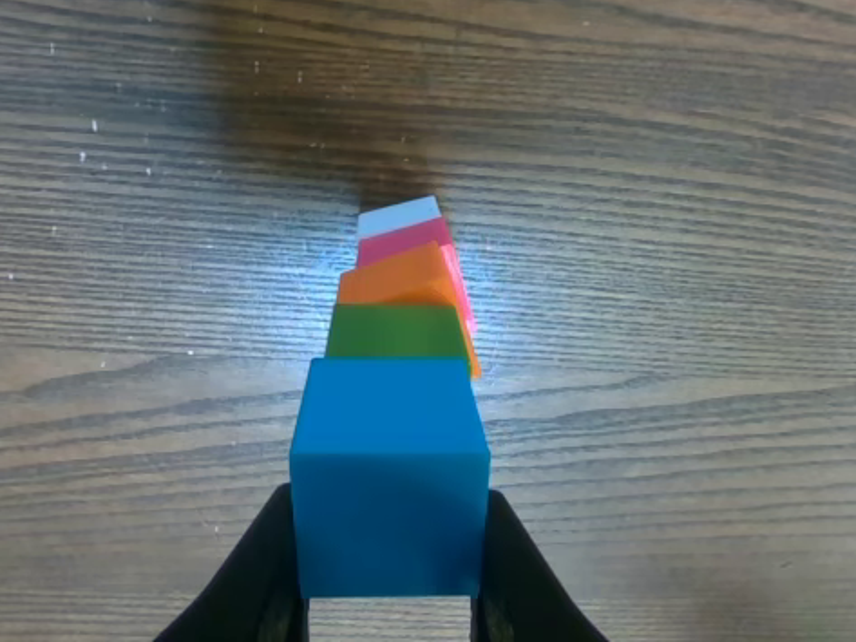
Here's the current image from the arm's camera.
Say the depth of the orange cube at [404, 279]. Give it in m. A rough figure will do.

0.12 meters

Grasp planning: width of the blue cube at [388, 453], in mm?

25 millimeters

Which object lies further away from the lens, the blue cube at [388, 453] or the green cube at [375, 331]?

the green cube

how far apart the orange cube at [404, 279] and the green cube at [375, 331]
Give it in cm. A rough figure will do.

2 centimeters

